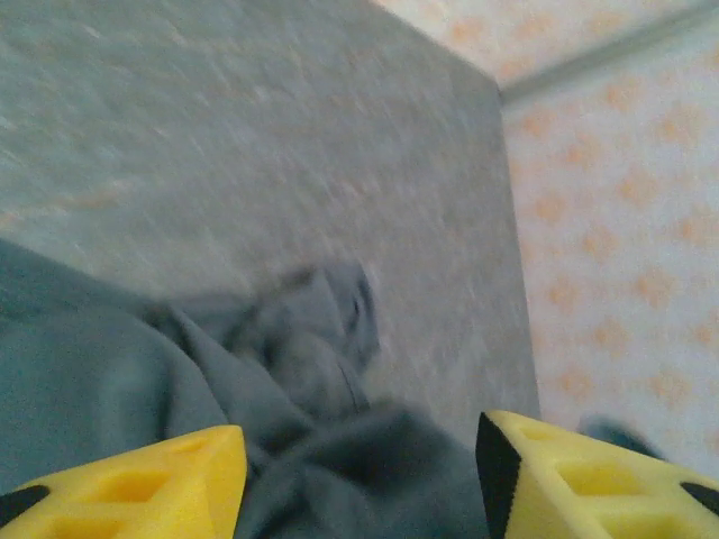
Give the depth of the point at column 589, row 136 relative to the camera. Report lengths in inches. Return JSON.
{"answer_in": 26.4}
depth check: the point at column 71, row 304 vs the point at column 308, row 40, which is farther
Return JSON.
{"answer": "point at column 308, row 40"}
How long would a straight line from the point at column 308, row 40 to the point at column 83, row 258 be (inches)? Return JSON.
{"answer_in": 10.9}
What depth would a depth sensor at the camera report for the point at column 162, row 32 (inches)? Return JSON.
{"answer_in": 11.8}
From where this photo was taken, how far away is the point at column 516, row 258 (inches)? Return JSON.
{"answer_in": 26.4}
